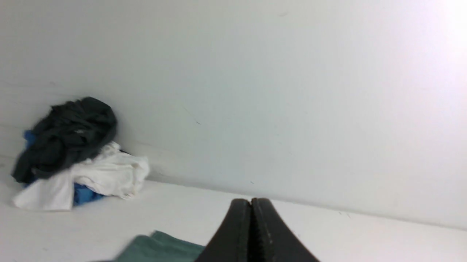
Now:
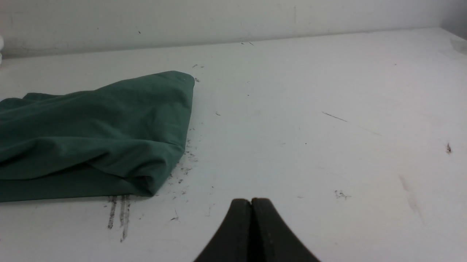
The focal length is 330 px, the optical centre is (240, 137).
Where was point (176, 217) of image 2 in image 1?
out of view
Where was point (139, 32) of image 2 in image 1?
[252, 182]
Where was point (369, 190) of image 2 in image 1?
out of view
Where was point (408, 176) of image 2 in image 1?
out of view
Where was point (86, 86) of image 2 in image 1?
[202, 233]
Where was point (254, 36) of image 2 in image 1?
[354, 208]
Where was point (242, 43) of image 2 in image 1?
[341, 212]
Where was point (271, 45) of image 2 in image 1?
[369, 223]
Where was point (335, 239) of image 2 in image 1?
out of view
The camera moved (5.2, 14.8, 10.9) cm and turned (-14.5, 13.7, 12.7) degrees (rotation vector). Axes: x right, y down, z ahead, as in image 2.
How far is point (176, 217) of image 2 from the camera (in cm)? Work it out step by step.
In image 1: out of view, so can't triangulate
Depth ≈ 31.2 cm
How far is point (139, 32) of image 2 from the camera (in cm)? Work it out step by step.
In image 1: (252, 182)
Lens distortion: small
With the camera's turn undone = (252, 182) rotated by (14.5, -13.7, -12.7) degrees = (173, 103)
Parallax in y = 103 - 32 = 71 px
Pixels from centre = 103 - 137 = -34 px
Depth = (focal length * move down - pixels from centre * move ahead) / parallax = (330 * 14.8 - (-34) * 10.9) / 71 = (4884 - (-370.6)) / 71 = 5254.6 / 71 = 74.0 cm
